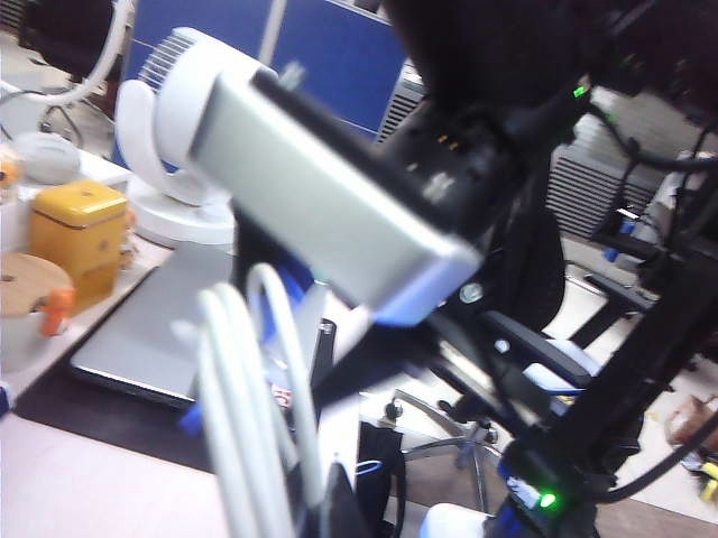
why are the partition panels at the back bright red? they aren't red, they're blue
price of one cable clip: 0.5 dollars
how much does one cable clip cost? 0.5 dollars
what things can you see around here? laptop, yellow tin, white fan, office chair, robot arm, cables
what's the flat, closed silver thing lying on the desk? a laptop
Guess how far the laptop seen at (147,337) is from the lens. 21.7 in
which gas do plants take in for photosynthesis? carbon dioxide
